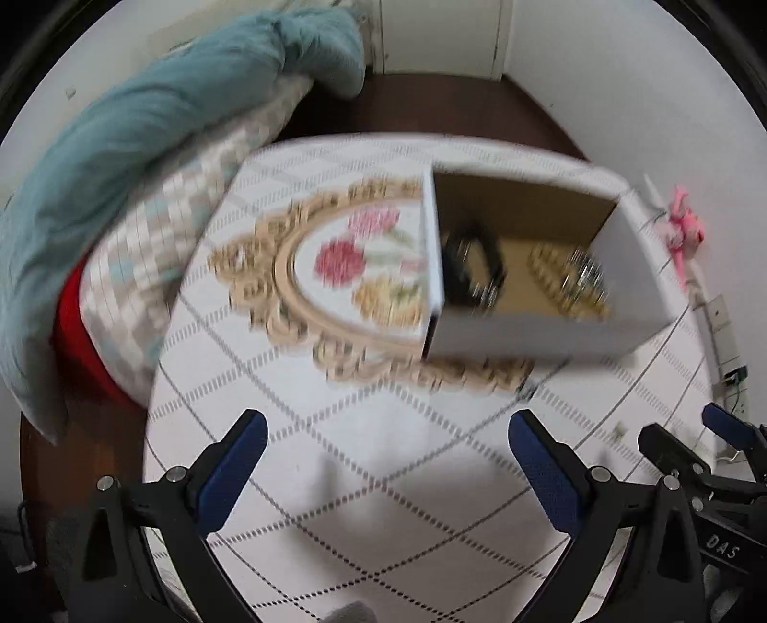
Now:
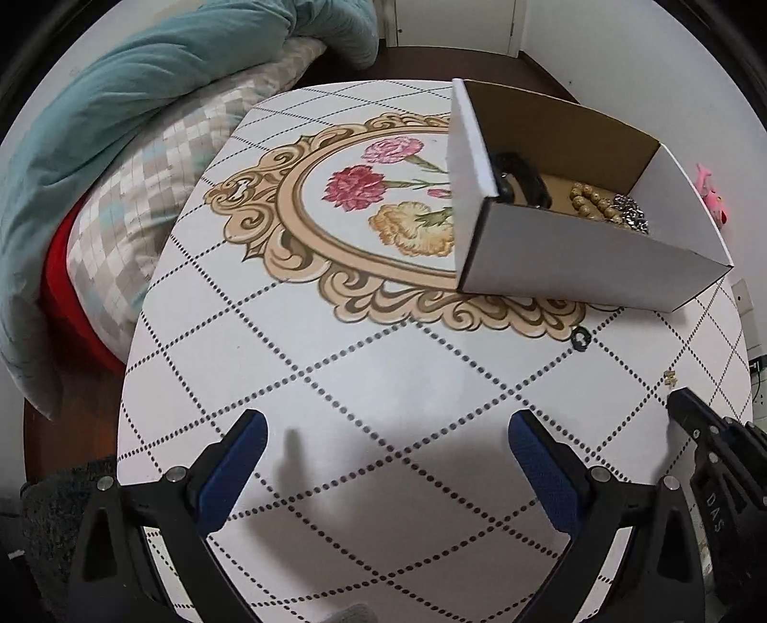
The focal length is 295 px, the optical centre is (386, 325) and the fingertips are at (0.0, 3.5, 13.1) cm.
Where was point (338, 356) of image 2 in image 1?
[330, 409]
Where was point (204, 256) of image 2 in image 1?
[213, 317]
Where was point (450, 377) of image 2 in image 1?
[417, 426]
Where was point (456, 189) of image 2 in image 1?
[424, 264]
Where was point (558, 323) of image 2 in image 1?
[508, 376]
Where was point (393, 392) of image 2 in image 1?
[373, 438]
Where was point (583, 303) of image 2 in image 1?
[532, 358]
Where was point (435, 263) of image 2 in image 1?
[406, 334]
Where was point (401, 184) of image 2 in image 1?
[379, 259]
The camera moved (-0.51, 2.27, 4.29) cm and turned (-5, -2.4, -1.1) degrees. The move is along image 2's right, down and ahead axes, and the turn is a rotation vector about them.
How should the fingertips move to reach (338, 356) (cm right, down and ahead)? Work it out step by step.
In image 1: (330, 409)
Lens distortion: too large to triangulate
Depth by eye ≈ 14.6 cm
Right of the camera = (x - centre x) * depth / focal length = (338 - 386) * 14.6 / 295 = -2.4 cm
Down from the camera = (y - centre y) * depth / focal length = (356 - 325) * 14.6 / 295 = 1.5 cm
From the fingertips = (right, down, depth) - fingertips = (-2.4, 1.5, 14.6) - (0.0, 3.5, 13.1) = (-2.4, -2.0, 1.5) cm
Between the fingers? no
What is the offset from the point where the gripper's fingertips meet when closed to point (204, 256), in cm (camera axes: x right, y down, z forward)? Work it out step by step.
In image 1: (213, 317)
Lens distortion: too large to triangulate
Depth by eye ≈ 17.7 cm
Right of the camera ≈ -12.9 cm
Down from the camera ≈ -5.0 cm
From the fingertips = (right, down, depth) - fingertips = (-12.9, -5.0, 17.7) - (0.0, 3.5, 13.1) = (-12.9, -8.5, 4.6) cm
Between the fingers? no
